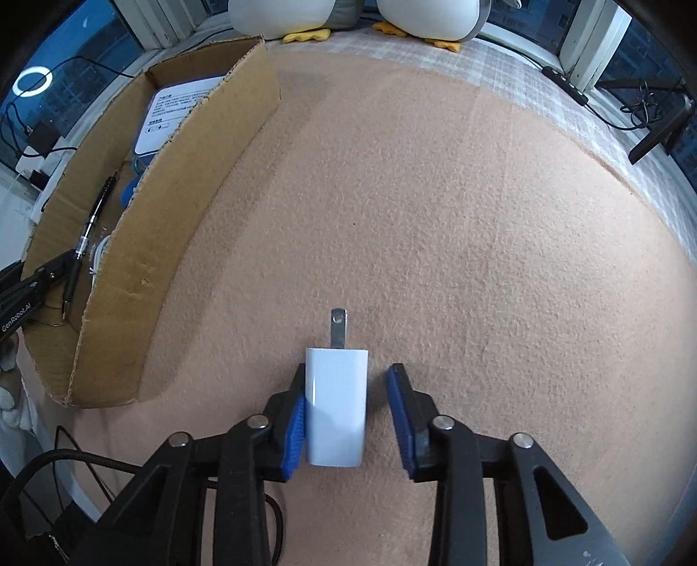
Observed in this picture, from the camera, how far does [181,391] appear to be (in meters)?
0.132

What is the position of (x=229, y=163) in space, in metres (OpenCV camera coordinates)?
(-0.080, -0.094, 0.150)

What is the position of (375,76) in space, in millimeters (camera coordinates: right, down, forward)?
(23, -196, 170)

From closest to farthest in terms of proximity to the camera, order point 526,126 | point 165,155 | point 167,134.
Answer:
point 165,155 → point 167,134 → point 526,126

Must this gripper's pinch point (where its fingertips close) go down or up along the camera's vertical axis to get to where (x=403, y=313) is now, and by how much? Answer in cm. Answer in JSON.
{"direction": "up", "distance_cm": 3.1}

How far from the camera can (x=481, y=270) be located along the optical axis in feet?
0.440

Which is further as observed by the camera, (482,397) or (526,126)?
(526,126)

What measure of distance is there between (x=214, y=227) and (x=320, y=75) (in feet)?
0.554

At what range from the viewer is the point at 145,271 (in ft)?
0.378

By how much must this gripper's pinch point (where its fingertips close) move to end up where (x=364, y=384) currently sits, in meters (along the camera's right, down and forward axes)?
(0.005, -0.005, -0.029)

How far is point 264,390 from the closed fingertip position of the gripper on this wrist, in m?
0.046

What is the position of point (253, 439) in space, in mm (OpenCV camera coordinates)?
(-28, 40, 68)

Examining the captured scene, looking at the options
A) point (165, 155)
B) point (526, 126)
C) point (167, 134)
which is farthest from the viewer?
point (526, 126)

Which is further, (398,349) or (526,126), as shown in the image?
(526,126)

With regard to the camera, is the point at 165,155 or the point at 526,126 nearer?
the point at 165,155

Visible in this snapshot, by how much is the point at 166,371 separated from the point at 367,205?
15.8 centimetres

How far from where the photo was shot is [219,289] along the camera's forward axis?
14.2cm

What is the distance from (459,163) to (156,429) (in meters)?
0.264

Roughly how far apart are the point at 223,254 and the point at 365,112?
0.142m

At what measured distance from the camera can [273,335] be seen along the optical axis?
13.5 centimetres

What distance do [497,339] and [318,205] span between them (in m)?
0.125

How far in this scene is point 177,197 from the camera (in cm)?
11.7

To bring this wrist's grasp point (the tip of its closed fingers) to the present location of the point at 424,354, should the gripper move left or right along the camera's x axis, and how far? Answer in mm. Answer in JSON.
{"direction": "right", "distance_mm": 36}

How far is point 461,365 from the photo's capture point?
0.126 meters

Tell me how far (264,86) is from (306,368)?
0.598ft

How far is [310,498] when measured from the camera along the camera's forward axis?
0.384 ft

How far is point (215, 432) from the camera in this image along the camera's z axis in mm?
127
